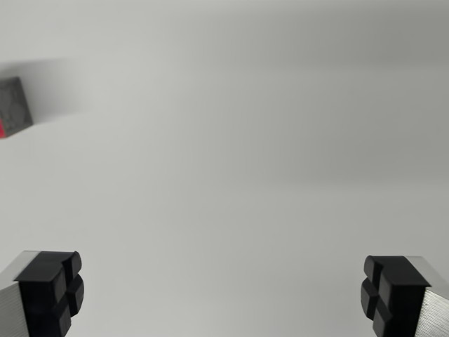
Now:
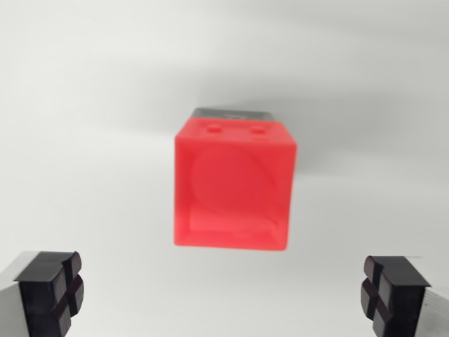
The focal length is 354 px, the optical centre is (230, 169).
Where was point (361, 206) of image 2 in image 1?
[105, 131]
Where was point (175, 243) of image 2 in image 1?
out of view
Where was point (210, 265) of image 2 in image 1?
[20, 192]
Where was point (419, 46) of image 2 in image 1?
[97, 12]
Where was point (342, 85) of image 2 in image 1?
[58, 48]
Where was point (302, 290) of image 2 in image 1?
[90, 200]
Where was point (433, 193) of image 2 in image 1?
[150, 113]
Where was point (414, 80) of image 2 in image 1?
[104, 36]
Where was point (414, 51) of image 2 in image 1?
[95, 16]
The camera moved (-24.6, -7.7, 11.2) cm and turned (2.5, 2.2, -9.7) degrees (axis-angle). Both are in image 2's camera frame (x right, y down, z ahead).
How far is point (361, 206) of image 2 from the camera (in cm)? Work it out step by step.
In image 1: (105, 131)
Lens distortion: small
Without the rotation = (105, 131) rotated by (-2.5, -2.2, 9.7) degrees = (97, 124)
Parallax in x = 97 - 361 = -264 px
Pixels from centre = 97 - 230 = -133 px
Depth = (focal length × move right - pixels from centre × move ahead) / parallax = (354 × (-24.6) - (-133) × 11.2) / (-264) = (-8708.4 - (-1489.6)) / (-264) = -7218.8 / (-264) = 27.3 cm
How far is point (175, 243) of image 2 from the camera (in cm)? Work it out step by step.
In image 1: out of view, so can't triangulate
Depth ≈ 17.0 cm
